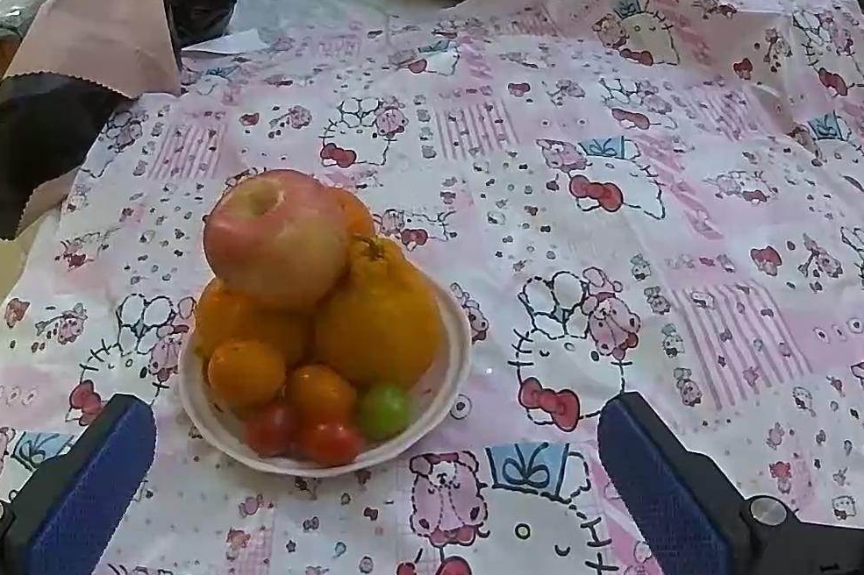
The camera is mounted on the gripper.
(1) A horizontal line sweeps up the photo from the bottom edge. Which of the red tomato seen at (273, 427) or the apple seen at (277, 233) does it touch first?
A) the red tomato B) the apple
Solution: A
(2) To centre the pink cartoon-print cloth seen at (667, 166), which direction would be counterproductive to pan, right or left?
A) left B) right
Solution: A
